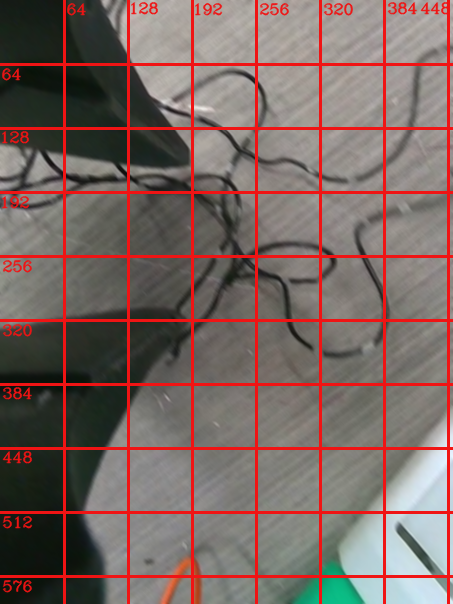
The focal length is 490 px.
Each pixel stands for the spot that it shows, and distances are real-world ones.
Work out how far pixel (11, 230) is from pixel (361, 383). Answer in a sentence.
A straight line from pixel (11, 230) to pixel (361, 383) would be 125 mm long.
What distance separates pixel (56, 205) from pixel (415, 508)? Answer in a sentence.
The vector from pixel (56, 205) to pixel (415, 508) has a length of 137 mm.
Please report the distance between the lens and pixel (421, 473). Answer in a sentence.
From where the picture was taken, pixel (421, 473) is about 112 mm away.
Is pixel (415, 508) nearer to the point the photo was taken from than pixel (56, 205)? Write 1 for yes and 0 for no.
1
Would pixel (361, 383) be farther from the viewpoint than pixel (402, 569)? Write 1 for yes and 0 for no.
1
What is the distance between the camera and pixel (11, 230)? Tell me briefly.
The z-distance from the camera to pixel (11, 230) is 167 mm.
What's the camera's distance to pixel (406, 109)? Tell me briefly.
The depth of pixel (406, 109) is 148 mm.
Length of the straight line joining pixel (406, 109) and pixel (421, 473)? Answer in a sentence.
A string stretched from pixel (406, 109) to pixel (421, 473) would measure 106 mm.
